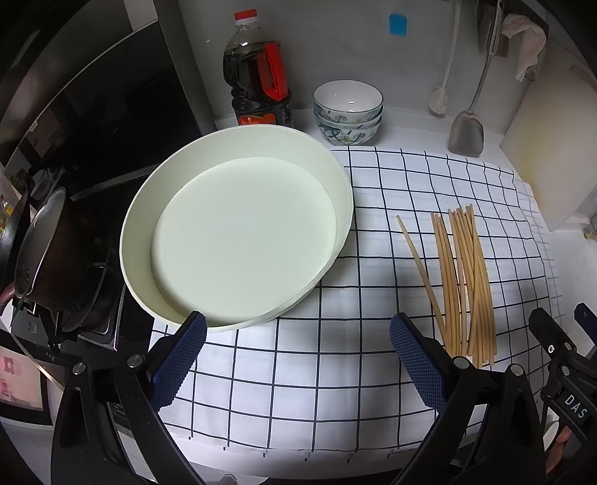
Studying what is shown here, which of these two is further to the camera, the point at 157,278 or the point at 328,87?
the point at 328,87

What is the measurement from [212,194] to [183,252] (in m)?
0.096

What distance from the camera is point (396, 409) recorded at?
189mm

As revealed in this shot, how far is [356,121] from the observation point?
305 mm

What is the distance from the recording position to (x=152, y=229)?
0.291 metres

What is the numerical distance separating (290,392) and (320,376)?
3.7cm

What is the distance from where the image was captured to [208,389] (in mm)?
212

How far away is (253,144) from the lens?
0.323 metres

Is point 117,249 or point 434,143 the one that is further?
point 434,143

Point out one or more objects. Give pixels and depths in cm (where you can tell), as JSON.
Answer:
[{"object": "dark sauce bottle", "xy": [257, 82], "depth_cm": 26.7}, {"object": "pot", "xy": [41, 254]}, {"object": "large cream round basin", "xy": [238, 231], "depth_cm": 28.2}]

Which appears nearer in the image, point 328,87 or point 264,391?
point 264,391

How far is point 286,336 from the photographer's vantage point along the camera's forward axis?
0.241 metres

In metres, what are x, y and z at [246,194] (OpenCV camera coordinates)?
(-0.074, -0.077, 0.309)

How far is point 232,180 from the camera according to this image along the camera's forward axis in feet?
1.062

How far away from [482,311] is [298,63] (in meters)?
0.492

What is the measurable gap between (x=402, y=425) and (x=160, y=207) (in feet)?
1.426

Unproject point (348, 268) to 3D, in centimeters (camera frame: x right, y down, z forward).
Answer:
(6.0, 2.3, 27.3)

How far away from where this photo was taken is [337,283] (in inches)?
10.47
